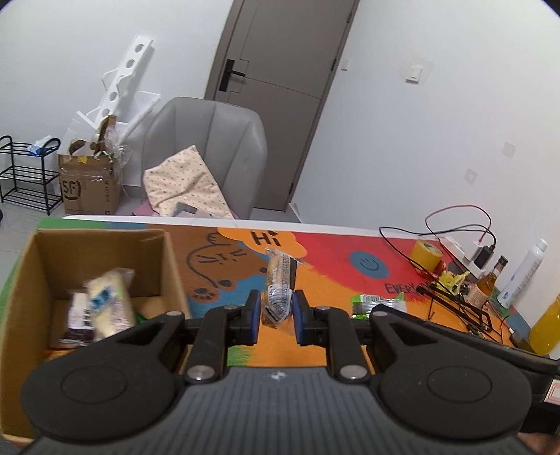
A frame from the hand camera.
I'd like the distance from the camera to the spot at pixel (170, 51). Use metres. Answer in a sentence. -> Its depth is about 1.303 m.
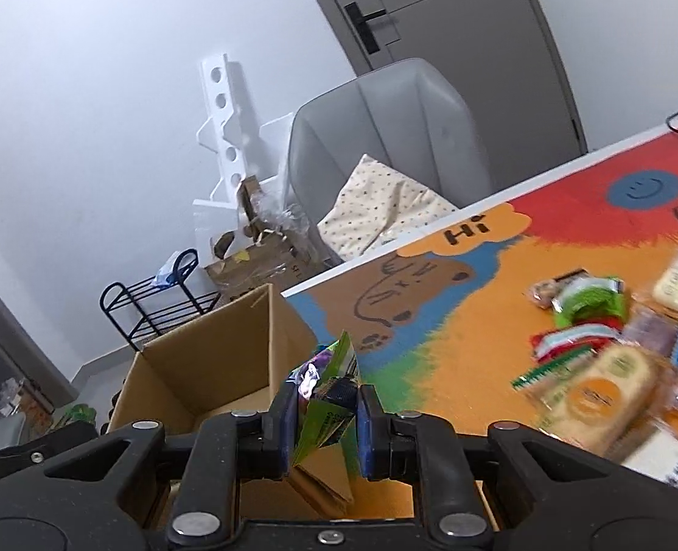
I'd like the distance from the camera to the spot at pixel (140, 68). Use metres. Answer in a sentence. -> Its depth is about 1.792 m.
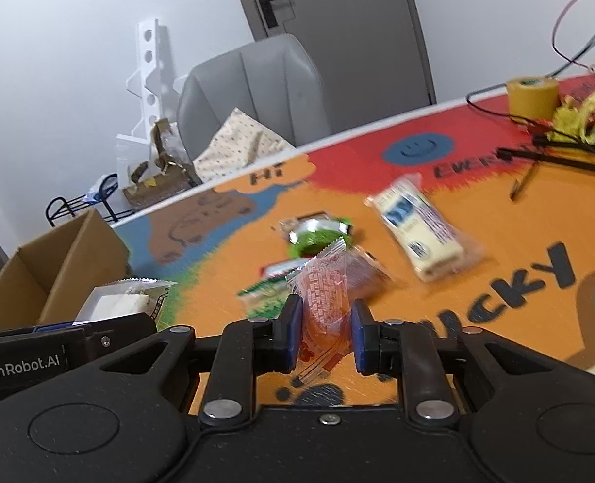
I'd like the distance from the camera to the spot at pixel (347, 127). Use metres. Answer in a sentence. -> Its depth is about 2.001 m.
